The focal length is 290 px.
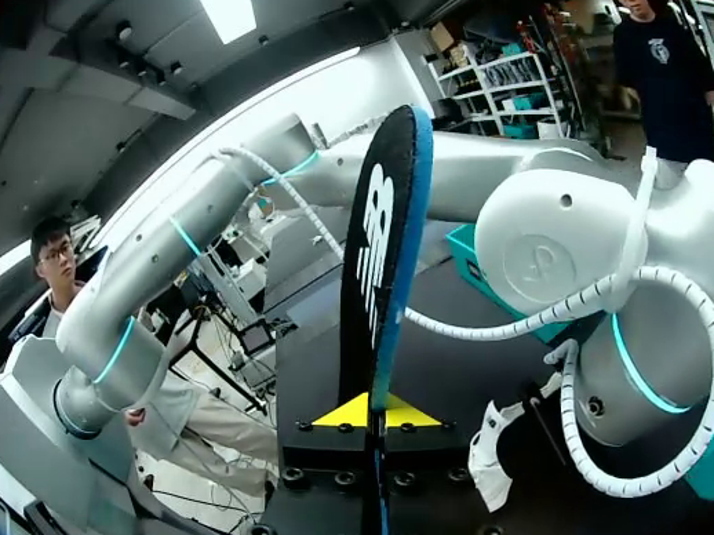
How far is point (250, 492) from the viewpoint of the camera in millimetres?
1016

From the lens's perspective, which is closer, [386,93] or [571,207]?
[571,207]

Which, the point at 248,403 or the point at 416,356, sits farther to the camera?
the point at 248,403

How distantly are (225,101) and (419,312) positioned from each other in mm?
4659

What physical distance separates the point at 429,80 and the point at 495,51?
5.816 ft

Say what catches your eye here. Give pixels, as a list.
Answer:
- insole (378,253)

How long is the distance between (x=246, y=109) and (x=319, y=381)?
452.6 centimetres

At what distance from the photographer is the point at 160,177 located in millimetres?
3912

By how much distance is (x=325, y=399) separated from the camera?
26.90 inches

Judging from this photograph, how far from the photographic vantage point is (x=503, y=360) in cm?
51.5

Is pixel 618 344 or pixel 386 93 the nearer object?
pixel 618 344

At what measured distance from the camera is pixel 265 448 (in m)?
1.078

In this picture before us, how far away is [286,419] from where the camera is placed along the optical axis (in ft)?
2.247

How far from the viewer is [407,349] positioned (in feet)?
2.255

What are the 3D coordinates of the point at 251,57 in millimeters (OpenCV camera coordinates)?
(-1747, -3387, 3526)

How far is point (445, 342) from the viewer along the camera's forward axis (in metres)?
0.641

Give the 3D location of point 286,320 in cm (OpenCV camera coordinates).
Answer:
(-33.5, 24.5, 131.9)

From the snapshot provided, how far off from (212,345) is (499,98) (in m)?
5.026
